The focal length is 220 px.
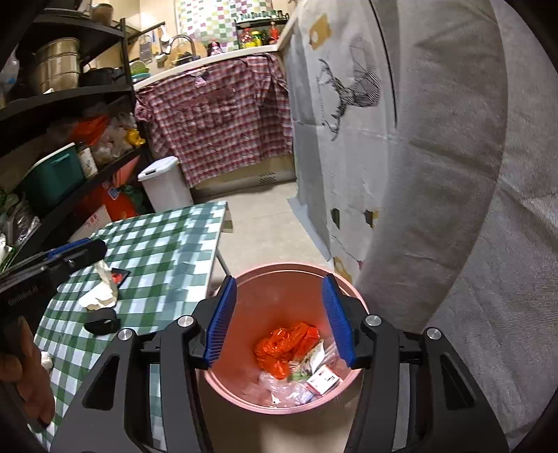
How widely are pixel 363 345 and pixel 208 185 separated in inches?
50.50

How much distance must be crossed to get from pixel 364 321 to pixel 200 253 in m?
0.343

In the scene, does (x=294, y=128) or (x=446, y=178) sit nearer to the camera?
(x=446, y=178)

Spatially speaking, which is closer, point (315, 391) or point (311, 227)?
point (315, 391)

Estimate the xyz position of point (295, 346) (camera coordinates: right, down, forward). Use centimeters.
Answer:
(3.6, 25.1, 40.7)

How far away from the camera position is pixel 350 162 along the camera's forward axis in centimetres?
38.5

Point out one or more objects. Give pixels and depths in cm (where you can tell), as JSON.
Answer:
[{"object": "black strap", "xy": [101, 322]}, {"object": "black packet", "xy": [118, 277], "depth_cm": 33.0}, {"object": "white lidded bin", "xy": [167, 188], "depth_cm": 92.9}, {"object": "pink bin", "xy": [279, 278], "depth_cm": 37.7}]

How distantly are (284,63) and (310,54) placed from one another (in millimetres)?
596

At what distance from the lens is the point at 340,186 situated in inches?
18.19

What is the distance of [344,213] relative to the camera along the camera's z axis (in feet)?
1.591

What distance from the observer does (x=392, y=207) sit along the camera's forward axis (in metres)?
0.207

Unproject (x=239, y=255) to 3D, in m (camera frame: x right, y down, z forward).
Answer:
(-0.160, 0.108, 0.849)

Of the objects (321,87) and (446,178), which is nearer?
(446,178)

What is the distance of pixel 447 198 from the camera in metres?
0.150

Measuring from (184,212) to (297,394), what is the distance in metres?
0.509

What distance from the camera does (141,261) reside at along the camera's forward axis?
0.369 m

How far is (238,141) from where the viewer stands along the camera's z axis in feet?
3.457

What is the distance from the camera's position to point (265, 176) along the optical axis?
49.78 inches
